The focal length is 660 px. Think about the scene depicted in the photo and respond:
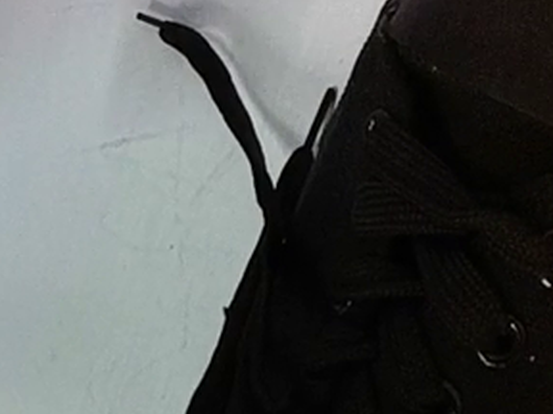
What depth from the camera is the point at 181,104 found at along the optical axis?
0.24m

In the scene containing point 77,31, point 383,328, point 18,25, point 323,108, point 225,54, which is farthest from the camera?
point 18,25

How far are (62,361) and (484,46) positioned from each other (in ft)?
0.81

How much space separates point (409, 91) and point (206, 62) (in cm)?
11.3

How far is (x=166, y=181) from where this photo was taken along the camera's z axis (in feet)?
0.80

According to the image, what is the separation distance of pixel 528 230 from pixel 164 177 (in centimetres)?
16.5

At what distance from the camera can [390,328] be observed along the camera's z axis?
117 mm

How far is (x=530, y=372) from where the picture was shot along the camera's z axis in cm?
10.2

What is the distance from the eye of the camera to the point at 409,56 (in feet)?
0.42

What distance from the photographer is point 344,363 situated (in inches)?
4.80

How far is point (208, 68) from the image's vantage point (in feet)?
0.73

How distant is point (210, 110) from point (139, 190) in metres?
0.05

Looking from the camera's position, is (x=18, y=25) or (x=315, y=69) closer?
(x=315, y=69)

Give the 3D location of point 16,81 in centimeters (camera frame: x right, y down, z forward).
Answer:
(-14.1, -7.3, 34.3)

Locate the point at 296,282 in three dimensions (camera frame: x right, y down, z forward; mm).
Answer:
(5, 17, 147)

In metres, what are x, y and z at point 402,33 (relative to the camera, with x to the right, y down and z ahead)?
(0.026, -0.035, 0.130)

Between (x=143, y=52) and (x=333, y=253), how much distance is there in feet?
0.51

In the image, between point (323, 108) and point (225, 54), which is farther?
point (225, 54)

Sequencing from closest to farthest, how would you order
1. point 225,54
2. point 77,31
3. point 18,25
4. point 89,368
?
point 225,54 < point 89,368 < point 77,31 < point 18,25

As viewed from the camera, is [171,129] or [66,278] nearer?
[171,129]

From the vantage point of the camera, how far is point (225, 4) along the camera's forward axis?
224 millimetres

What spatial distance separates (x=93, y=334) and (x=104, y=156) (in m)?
0.08

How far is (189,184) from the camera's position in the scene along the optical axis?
234 millimetres
